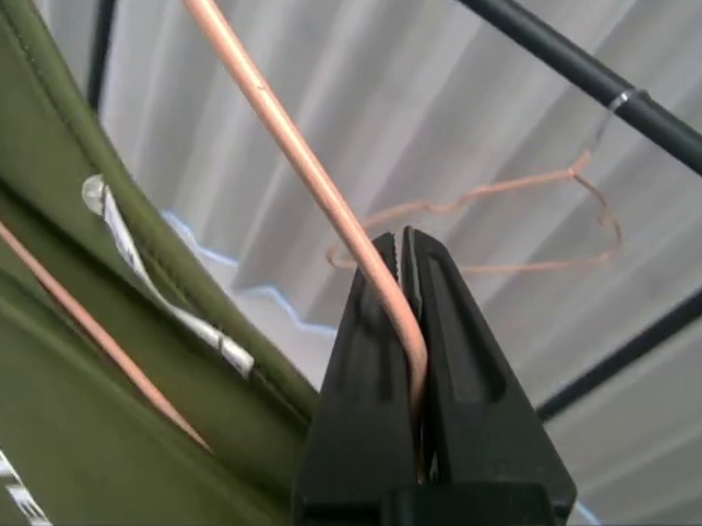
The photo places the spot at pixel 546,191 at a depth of 1076 mm.
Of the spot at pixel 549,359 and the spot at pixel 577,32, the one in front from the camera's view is the spot at pixel 577,32.
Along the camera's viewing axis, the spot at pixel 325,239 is 1351 mm out.
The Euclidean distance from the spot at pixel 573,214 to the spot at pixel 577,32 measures 375 mm.
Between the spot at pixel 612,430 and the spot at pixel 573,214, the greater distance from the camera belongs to the spot at pixel 612,430.
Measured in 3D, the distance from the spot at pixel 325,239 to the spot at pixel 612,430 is 949 mm.
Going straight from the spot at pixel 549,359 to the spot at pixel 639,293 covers 289 mm.
